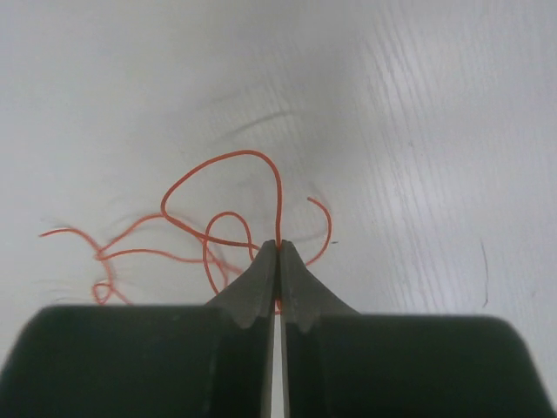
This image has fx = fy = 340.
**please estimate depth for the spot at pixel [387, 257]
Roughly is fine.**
Approx. 9 in.

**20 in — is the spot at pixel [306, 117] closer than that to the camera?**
Yep.

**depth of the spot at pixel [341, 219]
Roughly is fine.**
Approx. 9 in.

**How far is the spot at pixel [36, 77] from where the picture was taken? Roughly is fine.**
Approx. 9 in.

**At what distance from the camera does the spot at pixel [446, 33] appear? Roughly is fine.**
Approx. 7 in.

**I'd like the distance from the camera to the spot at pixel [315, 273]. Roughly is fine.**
Approx. 9 in.

